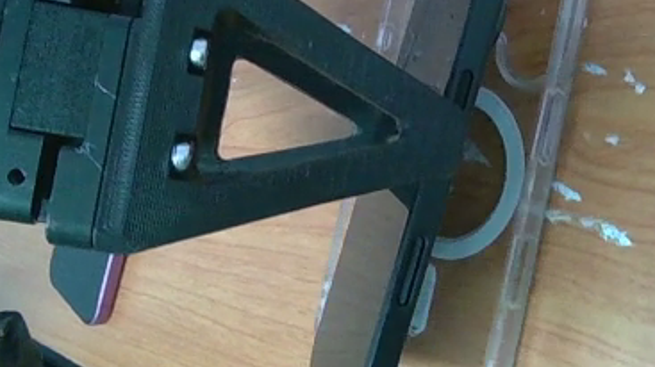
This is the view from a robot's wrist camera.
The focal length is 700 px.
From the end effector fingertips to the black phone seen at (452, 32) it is 4.0 in.
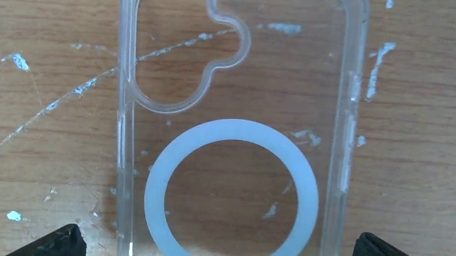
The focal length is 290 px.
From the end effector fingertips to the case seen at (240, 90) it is 2.0 in.
